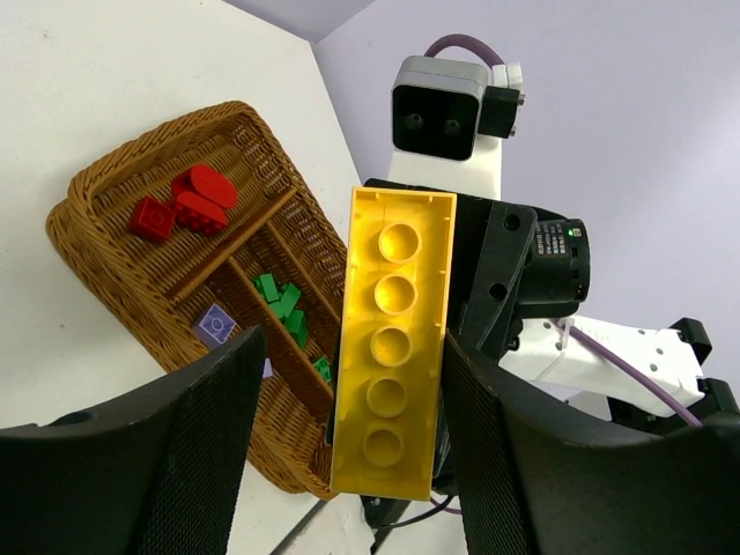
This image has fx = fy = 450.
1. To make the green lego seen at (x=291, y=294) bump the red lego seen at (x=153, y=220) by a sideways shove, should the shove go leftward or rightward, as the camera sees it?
Leftward.
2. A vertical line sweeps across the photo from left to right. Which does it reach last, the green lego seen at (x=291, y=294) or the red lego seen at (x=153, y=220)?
The green lego.
